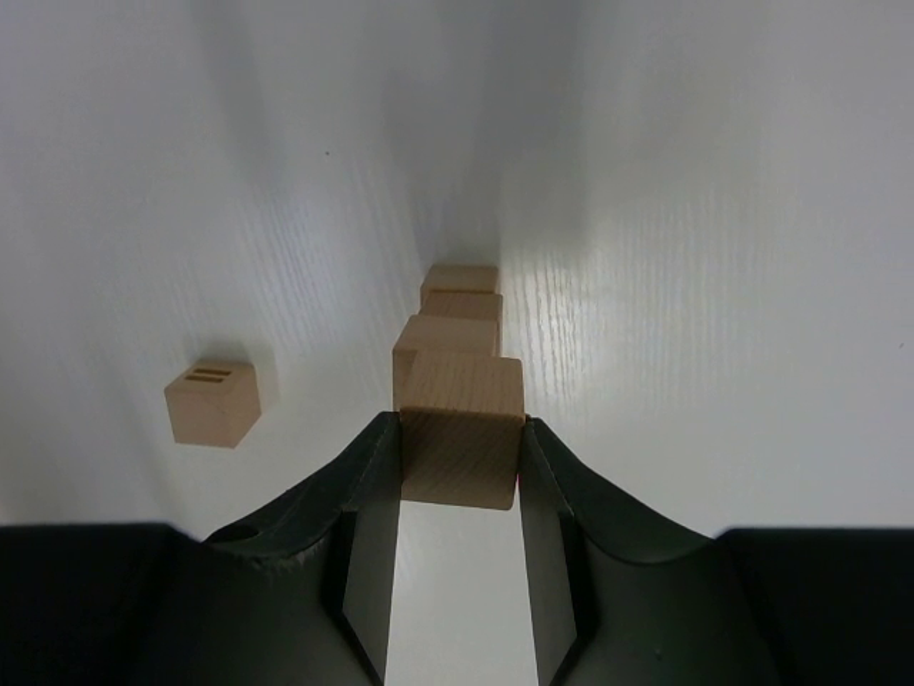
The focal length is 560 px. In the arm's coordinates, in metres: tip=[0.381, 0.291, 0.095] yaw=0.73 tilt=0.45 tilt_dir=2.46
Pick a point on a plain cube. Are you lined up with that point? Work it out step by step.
Plain cube: at (446, 277)
Spot straight below the gripper: (456, 431)
Offset right in the picture ≈ -0.012 m
Offset up in the picture ≈ 0.015 m
Picture right, in the arm's axes = (cos(yaw), sin(yaw)) = (cos(0.73), sin(0.73)) = (0.745, 0.667)
Picture up, in the arm's axes = (-sin(yaw), cos(yaw)) = (-0.667, 0.745)
Move = offset right × picture right + offset up × picture up = -0.012 × (0.745, 0.667) + 0.015 × (-0.667, 0.745) = (-0.019, 0.003) m
Goal = tip + move = (0.381, 0.291) + (-0.019, 0.003) = (0.362, 0.294) m
Distance to move = √((-0.019)² + 0.003²) = 0.019 m
Lined up (within 0.02 m)? 0.019 < 0.02, so yes
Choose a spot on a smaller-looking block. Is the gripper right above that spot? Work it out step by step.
Smaller-looking block: at (214, 399)
Spot straight below the gripper: (456, 431)
Offset right in the picture ≈ -0.117 m
Offset up in the picture ≈ -0.041 m (measured in the arm's xy plane; from this camera angle, the point appears above the landing spot)
Picture right, in the arm's axes = (cos(yaw), sin(yaw)) = (cos(0.73), sin(0.73)) = (0.745, 0.667)
Picture up, in the arm's axes = (-sin(yaw), cos(yaw)) = (-0.667, 0.745)
Move = offset right × picture right + offset up × picture up = -0.117 × (0.745, 0.667) + (-0.041) × (-0.667, 0.745) = (-0.060, -0.109) m
Goal = tip + move = (0.381, 0.291) + (-0.060, -0.109) = (0.321, 0.182) m
Distance to move = √((-0.060)² + (-0.109)²) = 0.124 m
Lined up (within 0.02 m)? 0.124 ≥ 0.02, so no
